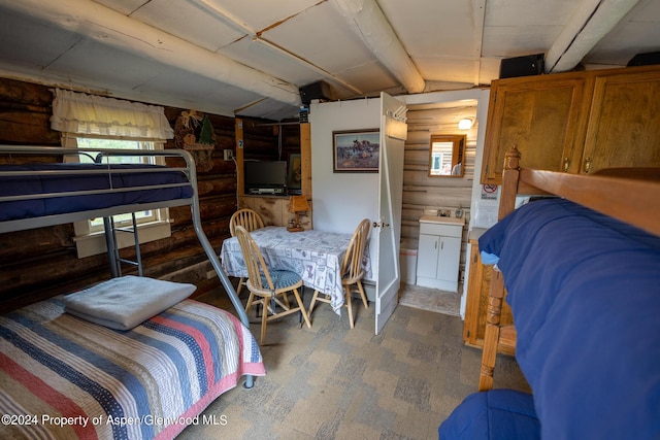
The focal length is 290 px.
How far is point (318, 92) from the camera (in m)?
3.26
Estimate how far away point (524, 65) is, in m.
2.13
